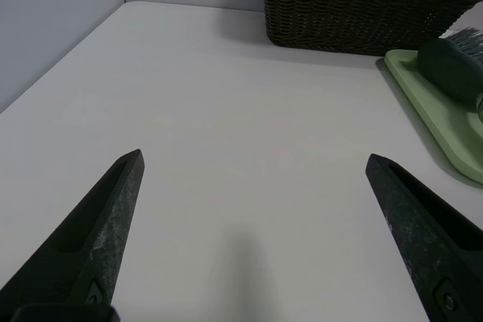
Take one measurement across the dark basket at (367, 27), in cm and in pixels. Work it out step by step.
Physical size ≈ 23.9 cm
Edge pixels: (266, 28), (448, 28)
Apparent size = 448 - 266 = 182 px
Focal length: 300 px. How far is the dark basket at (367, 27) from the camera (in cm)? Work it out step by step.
Distance = focal length · physical size / apparent size = 300 · 23.9 / 182 = 39.4 cm
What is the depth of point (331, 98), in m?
0.348
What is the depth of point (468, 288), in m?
0.069
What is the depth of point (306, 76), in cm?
38.4
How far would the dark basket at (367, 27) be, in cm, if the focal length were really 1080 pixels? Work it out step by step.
Distance = focal length · physical size / apparent size = 1080 · 23.9 / 182 = 141.8 cm
